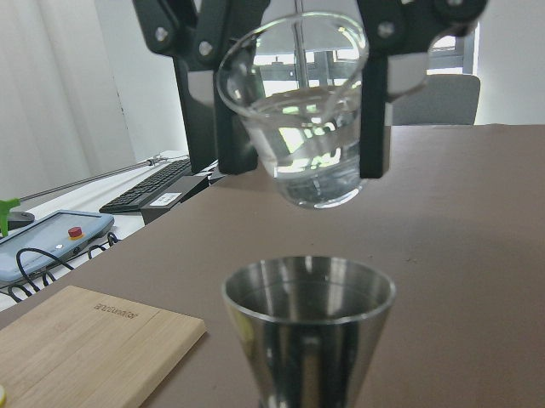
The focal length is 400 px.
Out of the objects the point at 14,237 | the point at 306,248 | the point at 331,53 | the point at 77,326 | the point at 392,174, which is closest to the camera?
the point at 331,53

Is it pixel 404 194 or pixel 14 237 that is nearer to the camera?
pixel 404 194

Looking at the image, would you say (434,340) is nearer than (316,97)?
No

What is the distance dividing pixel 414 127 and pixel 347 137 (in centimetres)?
116.3

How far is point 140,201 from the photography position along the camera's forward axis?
1120 mm

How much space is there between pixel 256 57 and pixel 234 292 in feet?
0.52

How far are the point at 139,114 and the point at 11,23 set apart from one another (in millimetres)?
826

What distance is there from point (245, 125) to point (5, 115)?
2.73m

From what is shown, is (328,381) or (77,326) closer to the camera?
(328,381)

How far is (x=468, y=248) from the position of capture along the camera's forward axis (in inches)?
22.02

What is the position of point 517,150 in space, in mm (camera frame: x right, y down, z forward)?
(562, -128, 908)

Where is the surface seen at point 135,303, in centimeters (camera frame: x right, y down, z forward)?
(-17.4, 12.3, 50.3)

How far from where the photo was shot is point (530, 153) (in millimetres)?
884

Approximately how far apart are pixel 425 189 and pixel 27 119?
8.253 feet

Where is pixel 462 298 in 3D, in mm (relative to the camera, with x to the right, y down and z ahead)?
(222, 108, 462)

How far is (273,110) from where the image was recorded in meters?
0.16

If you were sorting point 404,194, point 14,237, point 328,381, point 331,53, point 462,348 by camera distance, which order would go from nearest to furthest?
point 331,53
point 328,381
point 462,348
point 404,194
point 14,237

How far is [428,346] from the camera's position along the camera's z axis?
402 mm

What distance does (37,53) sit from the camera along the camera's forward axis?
221.7cm

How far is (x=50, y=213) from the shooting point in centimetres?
110.4

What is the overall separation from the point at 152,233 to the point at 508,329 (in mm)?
574

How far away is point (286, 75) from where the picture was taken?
157 millimetres

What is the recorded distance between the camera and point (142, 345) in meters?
0.43
